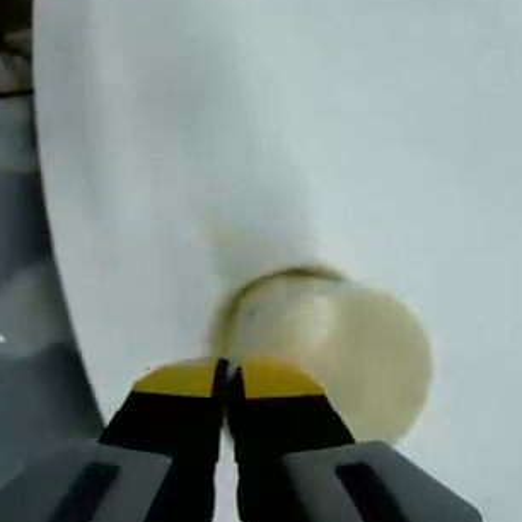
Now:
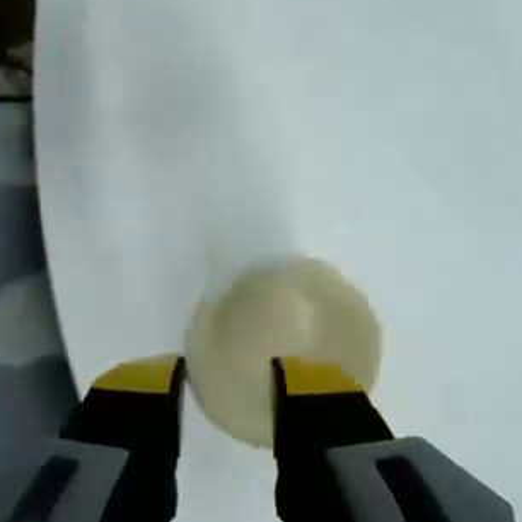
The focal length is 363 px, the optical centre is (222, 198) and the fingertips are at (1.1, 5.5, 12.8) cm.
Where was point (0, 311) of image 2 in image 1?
[10, 302]
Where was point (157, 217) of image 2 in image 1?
[168, 211]
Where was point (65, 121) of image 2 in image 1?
[70, 111]
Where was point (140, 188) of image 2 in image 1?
[149, 181]
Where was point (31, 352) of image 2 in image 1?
[40, 340]
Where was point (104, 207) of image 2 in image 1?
[113, 199]
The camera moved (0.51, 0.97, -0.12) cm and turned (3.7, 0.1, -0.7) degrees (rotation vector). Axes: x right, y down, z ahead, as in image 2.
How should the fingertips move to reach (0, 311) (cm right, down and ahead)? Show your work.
Match in image 1: (10, 302)
Lens distortion: too large to triangulate
Depth ≈ 24.4 cm
Right of the camera ≈ -18.0 cm
Down from the camera ≈ 9.2 cm
From the fingertips = (right, down, depth) − fingertips = (-18.0, 9.2, 24.4) − (1.1, 5.5, 12.8) = (-19.1, 3.7, 11.6) cm
Is that point where the fingertips would close? no
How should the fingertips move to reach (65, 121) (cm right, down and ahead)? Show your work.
Match in image 1: (70, 111)
Lens distortion: too large to triangulate
Depth ≈ 27.5 cm
Right of the camera ≈ -12.9 cm
Down from the camera ≈ -6.4 cm
From the fingertips = (right, down, depth) − fingertips = (-12.9, -6.4, 27.5) − (1.1, 5.5, 12.8) = (-14.0, -11.9, 14.7) cm
Is that point where the fingertips would close? no
